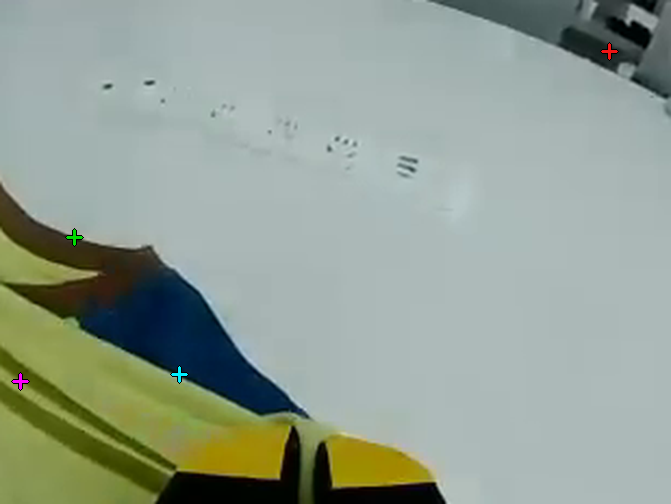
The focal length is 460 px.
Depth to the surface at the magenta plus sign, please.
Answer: 123 mm
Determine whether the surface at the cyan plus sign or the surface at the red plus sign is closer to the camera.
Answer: the surface at the cyan plus sign
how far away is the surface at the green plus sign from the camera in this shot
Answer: 188 mm
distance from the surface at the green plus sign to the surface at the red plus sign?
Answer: 1886 mm
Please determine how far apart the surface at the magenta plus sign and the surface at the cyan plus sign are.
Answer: 57 mm
